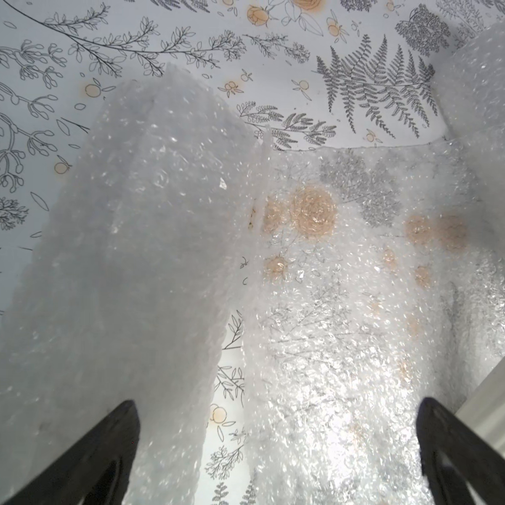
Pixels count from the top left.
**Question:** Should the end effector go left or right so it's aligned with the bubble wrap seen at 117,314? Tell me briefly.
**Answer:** Should be left.

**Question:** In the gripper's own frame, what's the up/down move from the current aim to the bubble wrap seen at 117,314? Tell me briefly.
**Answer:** Roughly 0.018 m up.

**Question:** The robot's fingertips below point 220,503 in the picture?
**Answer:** No.

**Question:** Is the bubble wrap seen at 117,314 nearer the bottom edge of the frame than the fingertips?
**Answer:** No.

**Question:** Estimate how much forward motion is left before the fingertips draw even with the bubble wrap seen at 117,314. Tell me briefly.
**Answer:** 0.025 m forward.

